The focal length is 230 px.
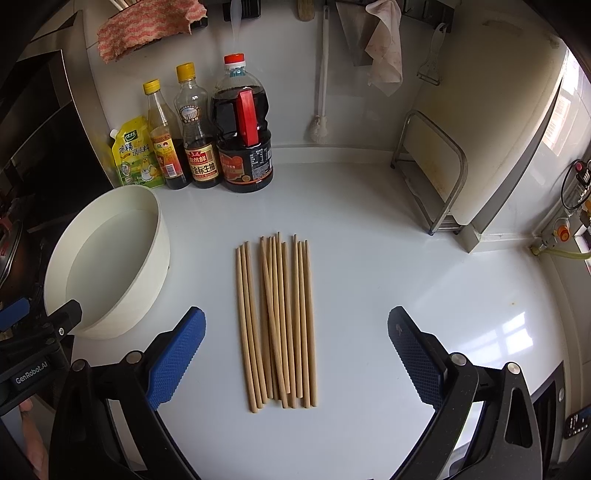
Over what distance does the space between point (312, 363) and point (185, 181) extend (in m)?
0.429

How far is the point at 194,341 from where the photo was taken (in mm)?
95

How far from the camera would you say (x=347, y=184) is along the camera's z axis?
0.447 metres

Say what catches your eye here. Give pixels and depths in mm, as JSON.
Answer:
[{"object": "brush", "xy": [324, 79], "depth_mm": 329}, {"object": "metal rack", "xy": [443, 163], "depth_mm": 309}]

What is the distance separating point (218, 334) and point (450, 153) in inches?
17.49

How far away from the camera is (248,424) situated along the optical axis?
20.8 cm

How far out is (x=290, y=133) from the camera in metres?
0.441

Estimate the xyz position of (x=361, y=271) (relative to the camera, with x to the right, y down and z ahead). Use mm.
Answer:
(97, 30, 332)

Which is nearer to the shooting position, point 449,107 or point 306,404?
point 306,404

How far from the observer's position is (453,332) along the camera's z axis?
0.269 meters

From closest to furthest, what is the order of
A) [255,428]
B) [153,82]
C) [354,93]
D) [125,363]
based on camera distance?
1. [125,363]
2. [255,428]
3. [153,82]
4. [354,93]

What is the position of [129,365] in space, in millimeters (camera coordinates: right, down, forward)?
(-60, 41, 57)

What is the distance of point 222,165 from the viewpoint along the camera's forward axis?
0.390 m

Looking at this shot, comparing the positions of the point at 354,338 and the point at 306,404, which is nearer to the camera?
the point at 306,404

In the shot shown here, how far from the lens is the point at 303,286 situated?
0.312 meters

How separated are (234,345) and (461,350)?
12.95 inches

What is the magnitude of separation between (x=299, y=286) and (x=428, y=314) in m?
0.199

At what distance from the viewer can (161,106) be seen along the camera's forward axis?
29.6 cm
